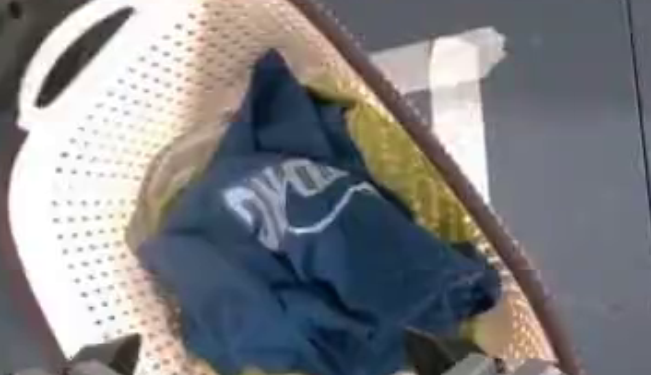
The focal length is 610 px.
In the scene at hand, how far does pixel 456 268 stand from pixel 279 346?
0.213m

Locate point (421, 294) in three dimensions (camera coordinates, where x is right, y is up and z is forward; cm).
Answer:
(9.3, -10.7, 62.3)

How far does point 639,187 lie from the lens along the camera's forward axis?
0.722 meters

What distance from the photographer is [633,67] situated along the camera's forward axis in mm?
727

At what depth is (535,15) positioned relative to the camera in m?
0.760

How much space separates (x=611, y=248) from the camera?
0.728m

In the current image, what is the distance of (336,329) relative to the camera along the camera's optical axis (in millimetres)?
657

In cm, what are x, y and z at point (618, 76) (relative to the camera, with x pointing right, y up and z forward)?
(32.5, 12.4, 73.1)

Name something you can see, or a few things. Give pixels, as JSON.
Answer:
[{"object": "navy garment", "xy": [295, 263]}, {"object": "white perforated laundry basket", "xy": [214, 115]}]

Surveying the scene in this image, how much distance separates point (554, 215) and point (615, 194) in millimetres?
66

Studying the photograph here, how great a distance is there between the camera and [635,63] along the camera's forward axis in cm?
72.6

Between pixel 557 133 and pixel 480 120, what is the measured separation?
0.088 m

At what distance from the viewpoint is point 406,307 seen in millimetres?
629

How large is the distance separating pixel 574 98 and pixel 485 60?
0.111 m

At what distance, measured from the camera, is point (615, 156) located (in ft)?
2.396
